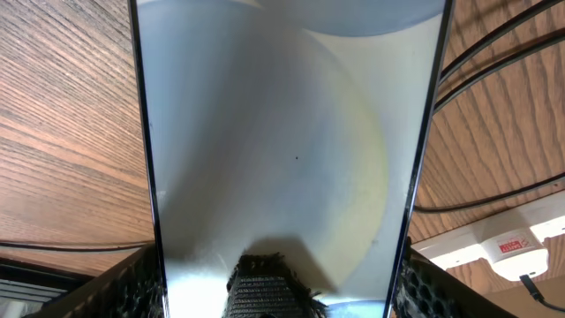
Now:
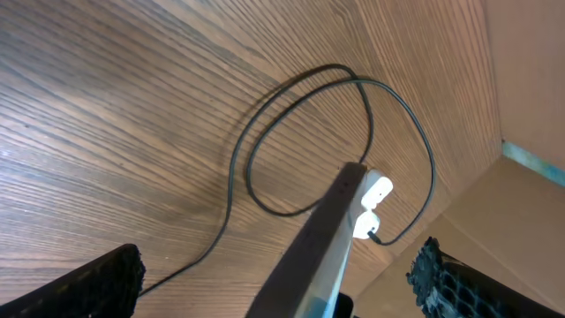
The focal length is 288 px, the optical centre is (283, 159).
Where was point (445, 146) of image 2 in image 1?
out of view
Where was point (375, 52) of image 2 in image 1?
out of view
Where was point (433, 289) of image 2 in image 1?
on the gripper
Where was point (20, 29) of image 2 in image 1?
out of view
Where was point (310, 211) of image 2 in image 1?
[446, 213]
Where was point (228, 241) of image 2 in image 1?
hidden
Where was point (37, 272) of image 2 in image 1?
[77, 170]
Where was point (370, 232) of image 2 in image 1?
[525, 276]
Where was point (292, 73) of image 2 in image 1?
out of view
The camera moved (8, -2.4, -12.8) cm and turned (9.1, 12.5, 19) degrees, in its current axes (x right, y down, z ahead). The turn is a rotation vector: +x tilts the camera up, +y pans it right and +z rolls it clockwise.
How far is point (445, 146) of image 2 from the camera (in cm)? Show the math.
Match in image 1: out of view, so can't triangulate
Depth by eye ≈ 55.0 cm
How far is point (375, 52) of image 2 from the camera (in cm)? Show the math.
Match in image 1: out of view, so can't triangulate
Depth by eye ≈ 33.6 cm
